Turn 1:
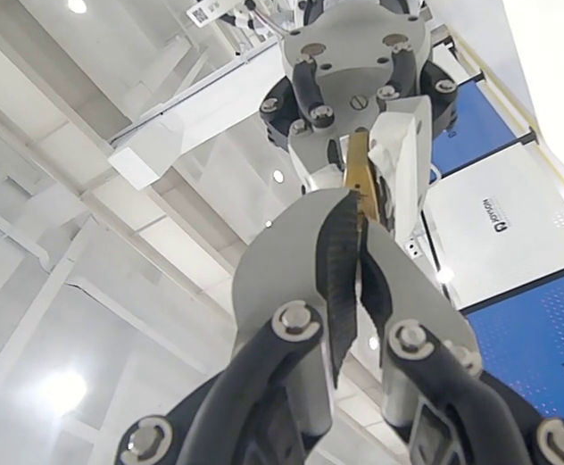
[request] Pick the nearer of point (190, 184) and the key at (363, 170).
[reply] The key at (363, 170)
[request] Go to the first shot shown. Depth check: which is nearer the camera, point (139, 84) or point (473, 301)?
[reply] Point (473, 301)
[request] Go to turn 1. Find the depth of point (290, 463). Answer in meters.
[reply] ~0.09 metres
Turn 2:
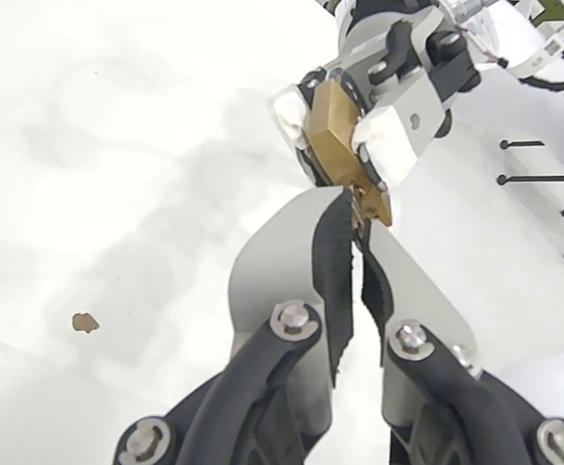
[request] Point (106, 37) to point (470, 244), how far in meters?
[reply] ~1.75 metres
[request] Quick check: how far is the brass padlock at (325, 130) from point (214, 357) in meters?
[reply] ~0.22 metres
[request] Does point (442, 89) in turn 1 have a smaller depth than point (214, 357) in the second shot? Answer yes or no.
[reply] Yes
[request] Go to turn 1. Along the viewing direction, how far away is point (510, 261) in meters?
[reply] ~2.59 metres
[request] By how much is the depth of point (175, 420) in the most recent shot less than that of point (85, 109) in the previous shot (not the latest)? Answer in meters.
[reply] 4.57 metres
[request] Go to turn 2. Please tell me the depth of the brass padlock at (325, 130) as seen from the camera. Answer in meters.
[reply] ~0.13 metres
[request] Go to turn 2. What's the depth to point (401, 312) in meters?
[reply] ~0.09 metres
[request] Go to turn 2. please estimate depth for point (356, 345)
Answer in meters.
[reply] ~0.37 metres
